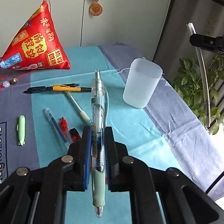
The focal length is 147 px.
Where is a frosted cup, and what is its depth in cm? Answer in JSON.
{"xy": [141, 85], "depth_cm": 30.4}
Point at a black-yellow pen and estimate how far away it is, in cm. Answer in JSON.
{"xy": [60, 88], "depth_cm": 33.8}
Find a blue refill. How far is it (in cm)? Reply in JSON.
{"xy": [56, 124], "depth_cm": 27.7}
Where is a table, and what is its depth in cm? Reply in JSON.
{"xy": [122, 128], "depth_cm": 29.9}
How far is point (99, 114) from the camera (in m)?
0.127
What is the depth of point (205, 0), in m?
0.530
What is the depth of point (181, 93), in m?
0.559
